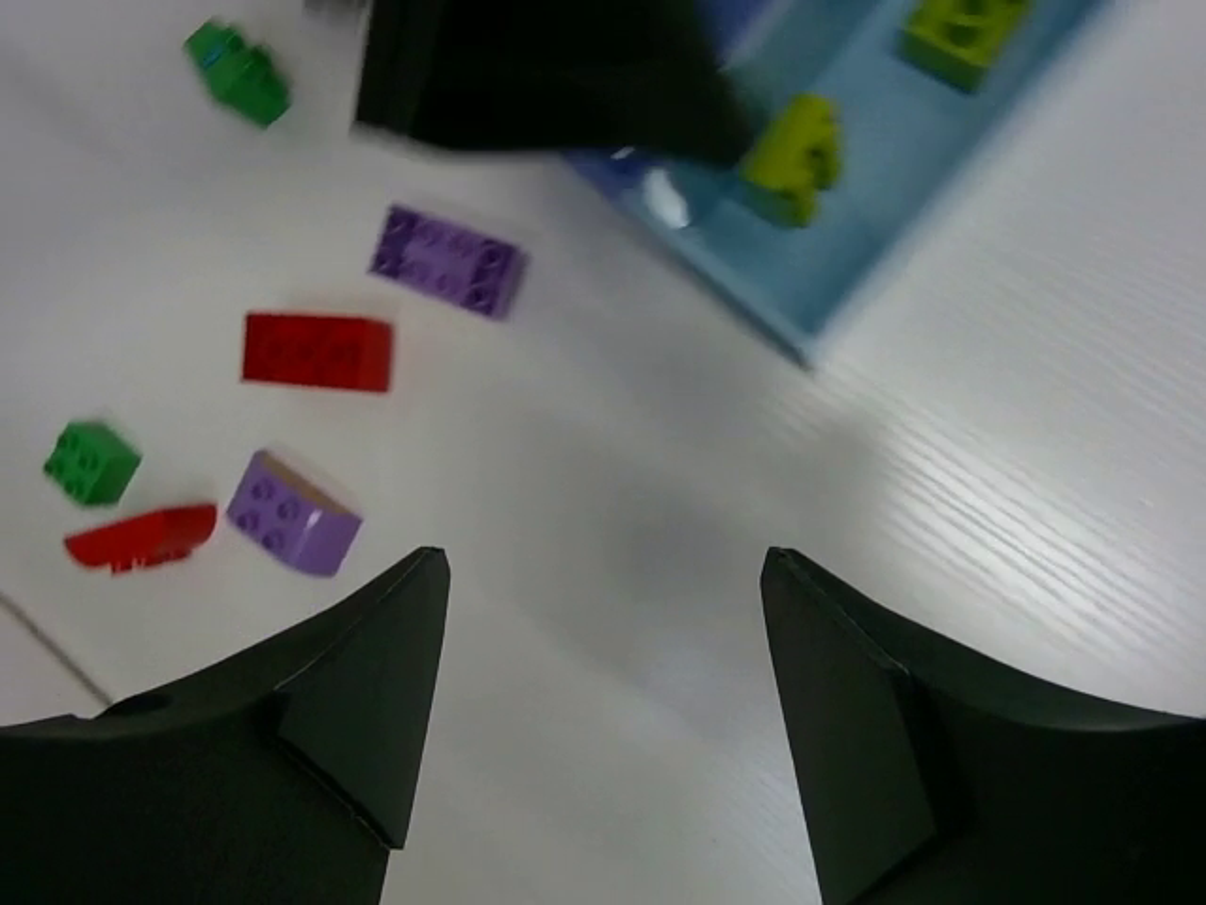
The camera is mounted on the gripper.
To slide the purple brick at pixel (277, 508) toward the small yellow-green lego at pixel (794, 161), which way should I push it, right or left, from the camera's view?
Answer:
Right.
Suppose the robot spins its wrist half a turn around the camera's viewing axis. Would the small yellow-green lego at pixel (794, 161) then appear right or left of the purple brick at pixel (277, 508)?
Answer:
Left.
Suppose the photo is turned upside down. Does the purple brick at pixel (277, 508) end up nearer the top than the small yellow-green lego at pixel (794, 161)?
Answer:
Yes.
A scanner reads this picture one horizontal line at a time, beginning with the top line. Which of the small yellow-green lego at pixel (794, 161) or the purple brick at pixel (277, 508) does it reach first?
Answer:
The small yellow-green lego.
